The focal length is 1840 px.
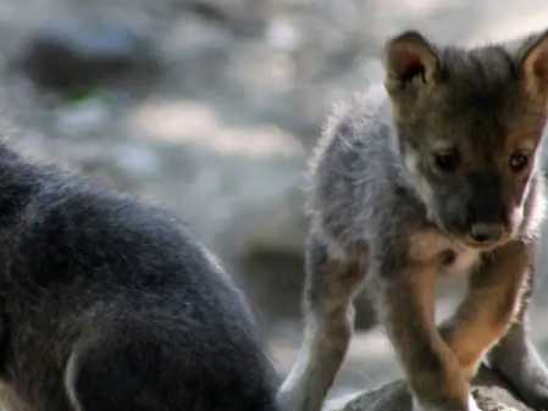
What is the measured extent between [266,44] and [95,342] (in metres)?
10.7

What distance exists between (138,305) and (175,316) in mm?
144

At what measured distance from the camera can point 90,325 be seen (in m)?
6.49

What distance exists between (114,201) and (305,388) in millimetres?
1572

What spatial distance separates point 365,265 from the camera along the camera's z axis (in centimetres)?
792

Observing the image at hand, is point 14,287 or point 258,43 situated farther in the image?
point 258,43

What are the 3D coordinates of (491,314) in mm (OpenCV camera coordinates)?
(866, 433, 7411)

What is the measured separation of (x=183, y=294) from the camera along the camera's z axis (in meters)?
6.50

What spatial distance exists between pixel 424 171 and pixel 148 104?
346 inches

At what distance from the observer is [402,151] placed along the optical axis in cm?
741

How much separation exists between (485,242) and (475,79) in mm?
677

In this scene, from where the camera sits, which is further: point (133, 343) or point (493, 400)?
point (493, 400)

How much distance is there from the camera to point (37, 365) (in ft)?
21.7

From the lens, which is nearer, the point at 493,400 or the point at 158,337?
the point at 158,337

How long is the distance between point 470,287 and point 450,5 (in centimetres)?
978

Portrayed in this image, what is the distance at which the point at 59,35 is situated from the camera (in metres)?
16.0

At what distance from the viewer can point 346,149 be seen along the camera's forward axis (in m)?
8.02

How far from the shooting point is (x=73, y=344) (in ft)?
21.3

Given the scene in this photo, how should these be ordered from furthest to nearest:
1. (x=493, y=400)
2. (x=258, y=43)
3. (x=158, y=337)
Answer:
(x=258, y=43)
(x=493, y=400)
(x=158, y=337)

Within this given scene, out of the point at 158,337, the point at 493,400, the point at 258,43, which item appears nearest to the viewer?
the point at 158,337

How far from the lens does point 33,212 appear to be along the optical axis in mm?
6909

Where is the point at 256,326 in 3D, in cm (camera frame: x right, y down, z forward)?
(-6, 44, 675)

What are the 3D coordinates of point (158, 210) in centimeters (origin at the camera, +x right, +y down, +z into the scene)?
(-44, 2, 707)
